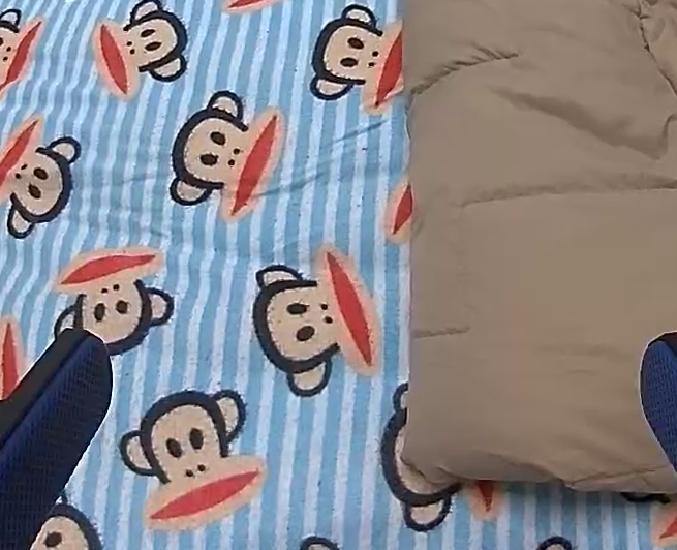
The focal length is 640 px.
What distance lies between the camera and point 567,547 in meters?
0.319

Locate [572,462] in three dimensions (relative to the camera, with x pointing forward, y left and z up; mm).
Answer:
(252, -97, -83)

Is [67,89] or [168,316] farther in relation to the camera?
[67,89]

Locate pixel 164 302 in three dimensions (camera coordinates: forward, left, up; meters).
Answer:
(0.378, 0.104, -0.019)

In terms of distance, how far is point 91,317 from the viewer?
0.373 m

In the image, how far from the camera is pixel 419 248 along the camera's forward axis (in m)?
0.310

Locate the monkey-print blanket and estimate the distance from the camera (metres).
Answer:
[36,107], 0.420 metres

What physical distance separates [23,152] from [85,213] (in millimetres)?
72

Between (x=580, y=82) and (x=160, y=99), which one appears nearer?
(x=580, y=82)

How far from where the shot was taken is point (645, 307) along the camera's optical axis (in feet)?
0.822

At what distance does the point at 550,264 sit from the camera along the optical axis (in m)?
0.265

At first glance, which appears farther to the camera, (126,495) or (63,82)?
(63,82)

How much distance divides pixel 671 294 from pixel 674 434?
0.171m

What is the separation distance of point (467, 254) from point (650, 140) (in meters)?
0.100

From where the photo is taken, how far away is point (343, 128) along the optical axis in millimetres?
404

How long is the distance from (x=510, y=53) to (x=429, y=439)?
0.189 m

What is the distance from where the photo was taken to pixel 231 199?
40.0cm

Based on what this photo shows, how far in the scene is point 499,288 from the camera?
0.272 m

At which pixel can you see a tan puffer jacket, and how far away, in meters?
(615, 169), 0.266 meters
